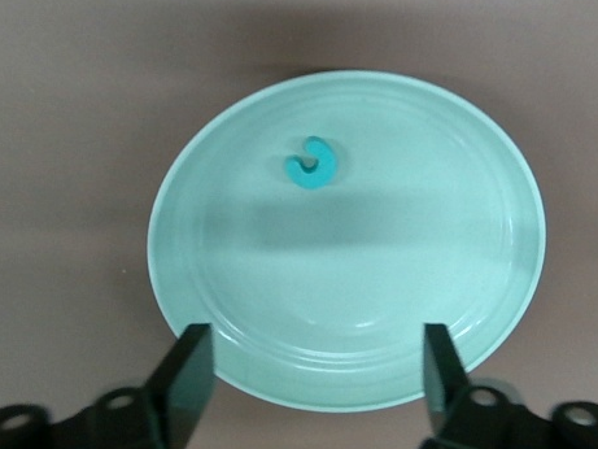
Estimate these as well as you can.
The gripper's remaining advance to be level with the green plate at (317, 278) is 11.2cm.
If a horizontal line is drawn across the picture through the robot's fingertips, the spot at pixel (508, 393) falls below it.
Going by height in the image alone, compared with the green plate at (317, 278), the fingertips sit lower.
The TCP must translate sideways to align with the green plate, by 0.7cm left.
